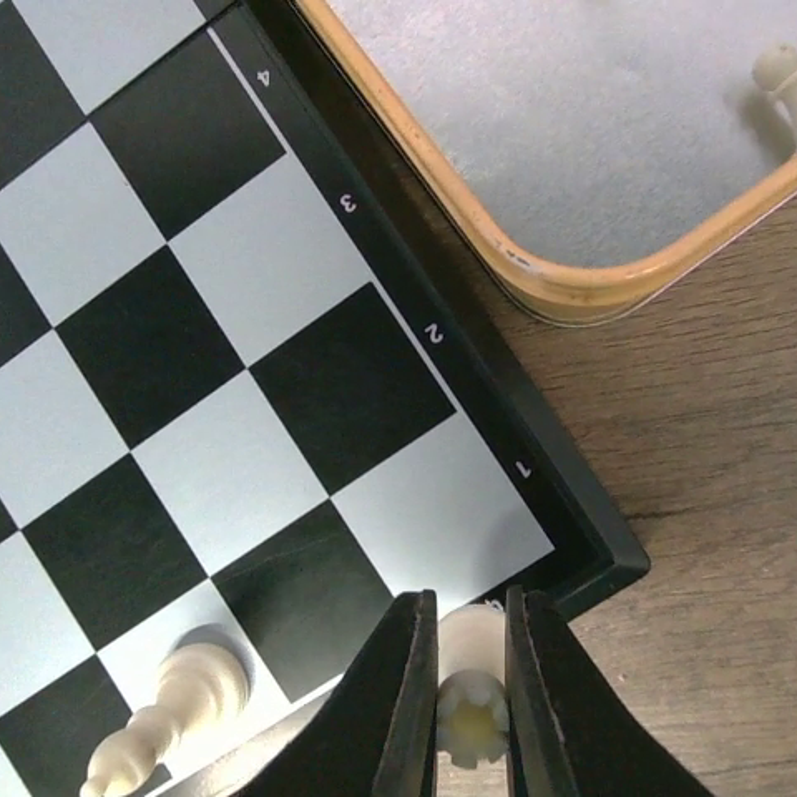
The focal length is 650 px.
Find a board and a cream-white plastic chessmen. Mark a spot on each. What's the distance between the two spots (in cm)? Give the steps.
Board: at (221, 422), depth ≈ 13.4 cm
Cream-white plastic chessmen: at (203, 684), depth ≈ 12.9 cm
Difference across the image ≈ 5.2 cm
Depth difference = 13.4 - 12.9 = 0.5 cm
Distance = √(difference across the image² + depth difference²) = √(5.2² + 0.5²) = 5.2 cm
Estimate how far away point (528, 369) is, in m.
0.143
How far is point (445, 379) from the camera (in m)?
0.129
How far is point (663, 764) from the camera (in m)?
0.053
